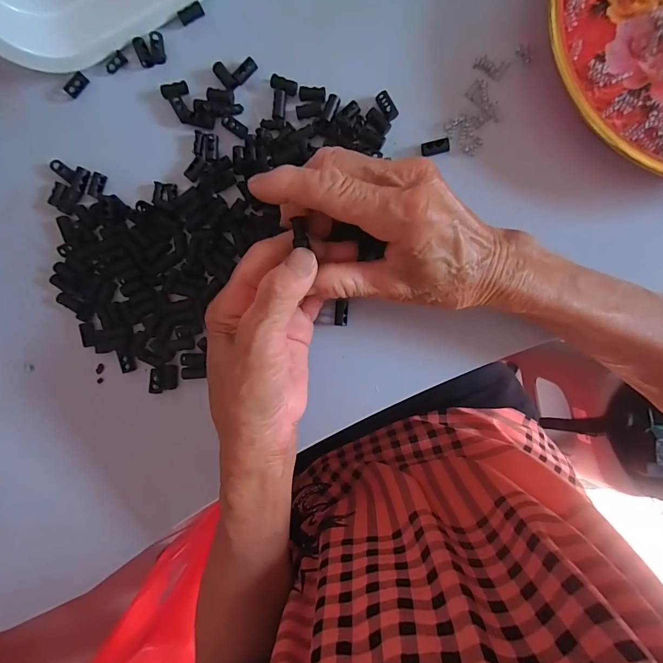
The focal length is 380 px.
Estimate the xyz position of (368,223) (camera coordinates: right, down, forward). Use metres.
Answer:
(0.018, -0.052, 0.182)

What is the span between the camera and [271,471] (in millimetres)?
227

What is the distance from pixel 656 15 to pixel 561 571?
33.9 centimetres

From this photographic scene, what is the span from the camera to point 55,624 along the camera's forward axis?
134.3 centimetres

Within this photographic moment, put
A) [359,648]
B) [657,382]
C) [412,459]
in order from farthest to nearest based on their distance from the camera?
[412,459]
[657,382]
[359,648]

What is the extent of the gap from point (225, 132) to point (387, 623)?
0.33m

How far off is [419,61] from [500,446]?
32.4 cm

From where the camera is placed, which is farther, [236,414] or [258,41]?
[258,41]

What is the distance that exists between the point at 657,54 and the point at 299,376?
309mm

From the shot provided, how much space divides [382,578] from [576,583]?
105mm

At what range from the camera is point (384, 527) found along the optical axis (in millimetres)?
287

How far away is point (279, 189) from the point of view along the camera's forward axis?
18.3 cm

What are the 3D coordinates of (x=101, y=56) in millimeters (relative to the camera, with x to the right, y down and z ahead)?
(-166, -198, 274)

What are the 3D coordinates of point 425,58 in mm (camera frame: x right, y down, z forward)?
(65, -188, 263)

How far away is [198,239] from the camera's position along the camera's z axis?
0.898ft

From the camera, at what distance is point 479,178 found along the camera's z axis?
270 mm

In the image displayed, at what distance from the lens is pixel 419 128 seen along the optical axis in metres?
0.26

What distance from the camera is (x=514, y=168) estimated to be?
0.27m

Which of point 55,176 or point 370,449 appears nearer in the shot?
point 55,176

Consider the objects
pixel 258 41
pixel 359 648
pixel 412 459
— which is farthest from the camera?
pixel 412 459

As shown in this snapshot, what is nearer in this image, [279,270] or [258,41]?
[279,270]

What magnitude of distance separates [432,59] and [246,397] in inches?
10.13

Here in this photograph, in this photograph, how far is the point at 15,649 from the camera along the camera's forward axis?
50.50 inches
